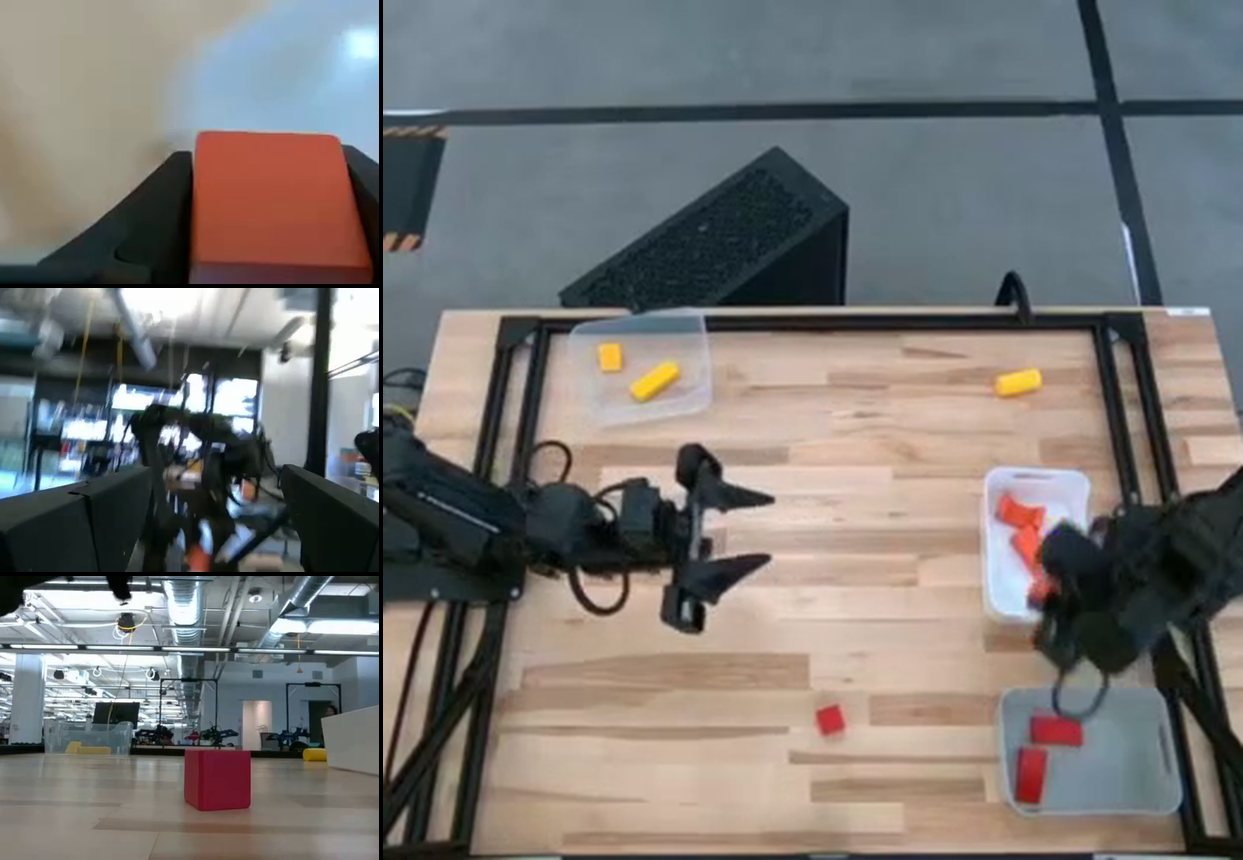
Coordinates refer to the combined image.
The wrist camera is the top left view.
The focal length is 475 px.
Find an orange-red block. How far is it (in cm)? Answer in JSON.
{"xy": [267, 189], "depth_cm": 8.8}
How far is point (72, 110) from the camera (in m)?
0.255
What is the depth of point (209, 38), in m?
0.249
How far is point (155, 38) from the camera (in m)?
0.253
